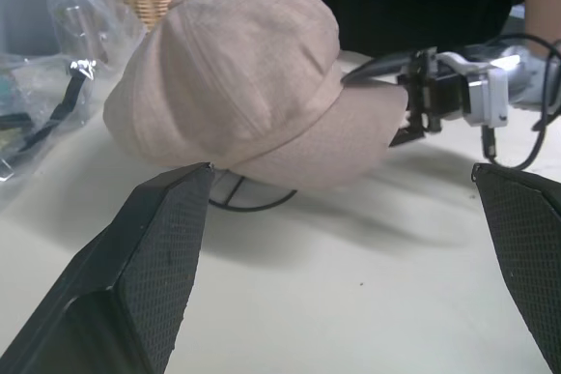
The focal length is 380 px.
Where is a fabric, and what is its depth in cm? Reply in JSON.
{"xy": [233, 87], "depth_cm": 24.5}
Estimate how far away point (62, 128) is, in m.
0.442
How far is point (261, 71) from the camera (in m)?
0.250
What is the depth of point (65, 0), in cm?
51.9
